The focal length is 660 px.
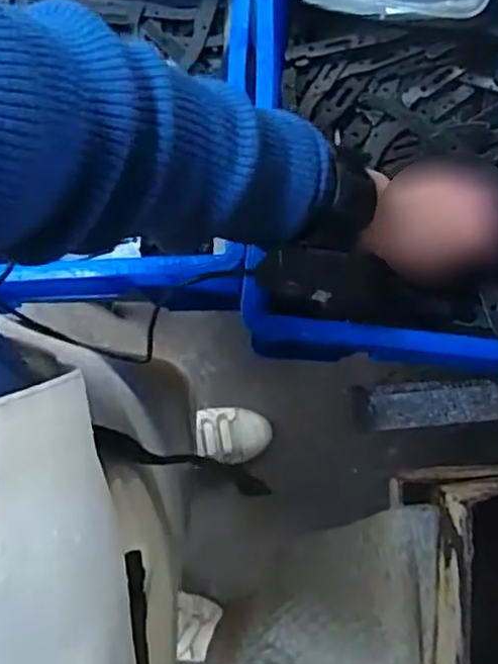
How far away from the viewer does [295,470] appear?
1218mm

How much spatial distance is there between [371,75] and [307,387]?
72.4 cm

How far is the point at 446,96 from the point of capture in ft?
1.886

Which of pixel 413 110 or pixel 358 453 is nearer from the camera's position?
pixel 413 110

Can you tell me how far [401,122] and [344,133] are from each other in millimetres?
54

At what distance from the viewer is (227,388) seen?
126.2cm

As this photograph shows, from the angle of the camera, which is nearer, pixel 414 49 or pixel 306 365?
pixel 414 49

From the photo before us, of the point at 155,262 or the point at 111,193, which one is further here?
the point at 155,262

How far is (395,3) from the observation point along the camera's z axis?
56.1 cm

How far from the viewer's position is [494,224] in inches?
19.62

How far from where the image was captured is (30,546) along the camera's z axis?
184mm

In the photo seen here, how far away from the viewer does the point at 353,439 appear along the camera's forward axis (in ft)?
3.917

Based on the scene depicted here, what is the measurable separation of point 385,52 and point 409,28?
32 millimetres

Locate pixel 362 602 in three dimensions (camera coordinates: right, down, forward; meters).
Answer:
(0.083, 0.188, 0.495)

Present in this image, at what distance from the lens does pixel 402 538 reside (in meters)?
0.476

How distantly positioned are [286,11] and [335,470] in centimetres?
83.0

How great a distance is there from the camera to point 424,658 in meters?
0.465

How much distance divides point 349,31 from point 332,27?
0.051ft

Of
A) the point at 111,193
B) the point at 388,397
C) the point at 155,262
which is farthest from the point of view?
the point at 388,397

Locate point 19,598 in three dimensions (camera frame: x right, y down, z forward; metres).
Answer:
(-0.054, 0.063, 0.177)

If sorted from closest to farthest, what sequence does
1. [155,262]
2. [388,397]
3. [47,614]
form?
[47,614] < [155,262] < [388,397]

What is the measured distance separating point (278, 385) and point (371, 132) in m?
0.724

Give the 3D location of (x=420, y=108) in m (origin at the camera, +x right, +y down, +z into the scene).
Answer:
(0.158, -0.205, 0.574)
